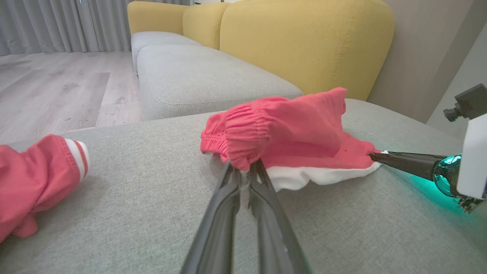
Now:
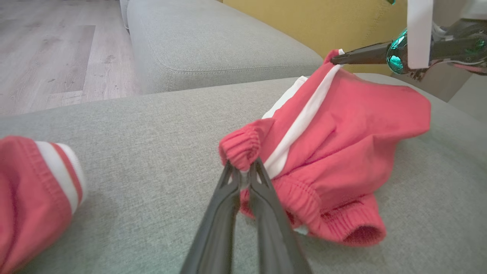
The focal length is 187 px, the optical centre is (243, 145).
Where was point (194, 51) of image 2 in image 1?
[186, 89]
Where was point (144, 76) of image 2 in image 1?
[146, 111]
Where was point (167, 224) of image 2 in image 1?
[140, 193]
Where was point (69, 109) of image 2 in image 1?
[84, 130]
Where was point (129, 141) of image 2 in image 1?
[123, 148]
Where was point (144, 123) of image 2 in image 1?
[135, 137]
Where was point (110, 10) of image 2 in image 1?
[124, 59]
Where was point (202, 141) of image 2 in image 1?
[175, 147]
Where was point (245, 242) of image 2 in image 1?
[190, 203]
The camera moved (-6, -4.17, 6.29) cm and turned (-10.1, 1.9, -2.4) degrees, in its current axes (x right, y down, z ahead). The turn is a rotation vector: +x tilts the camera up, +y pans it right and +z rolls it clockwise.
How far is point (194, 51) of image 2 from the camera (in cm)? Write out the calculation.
Same point in image 1: (186, 89)
Lens distortion: small
With the camera's turn undone = (186, 89) rotated by (10.1, -1.9, 2.4) degrees = (178, 47)
Parallax in x = 178 - 194 = -16 px
Pixels from centre = 178 - 243 = -65 px
Depth = (focal length * move right - pixels from centre * move ahead) / parallax = (187 * (-6) - (-65) * 6.29) / (-16) = (-1122 - (-408.85)) / (-16) = -713.15 / (-16) = 44.6 cm
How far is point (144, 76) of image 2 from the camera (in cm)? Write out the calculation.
Same point in image 1: (146, 111)
Lens distortion: small
With the camera's turn undone = (146, 111) rotated by (10.1, -1.9, 2.4) degrees = (135, 70)
Parallax in x = 135 - 144 = -9 px, too small to triangulate
Estimated depth ≈ 50.3 cm
